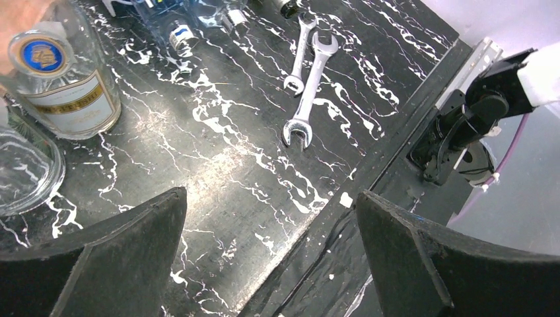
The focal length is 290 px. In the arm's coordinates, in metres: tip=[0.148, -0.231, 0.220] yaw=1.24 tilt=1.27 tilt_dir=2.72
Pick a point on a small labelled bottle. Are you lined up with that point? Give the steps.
Small labelled bottle: pixel (55, 74)
Where the gripper would land if lowered straight down: (226, 240)
Gap right in the image ≈ -0.156 m
Gap up in the image ≈ 0.110 m
Image right, in the arm's axes = (cos(yaw), sin(yaw)) = (cos(1.24), sin(1.24)) = (0.325, 0.946)
Image up, in the arm's axes = (-sin(yaw), cos(yaw)) = (-0.946, 0.325)
Move = gap right × image right + gap up × image up = -0.156 × (0.325, 0.946) + 0.110 × (-0.946, 0.325) = (-0.155, -0.112) m
Target = tip + move = (0.148, -0.231) + (-0.155, -0.112) = (-0.007, -0.343) m
Distance to move = √((-0.155)² + (-0.112)²) = 0.191 m
Lined up (within 0.02 m)? 0.191 ≥ 0.02, so no
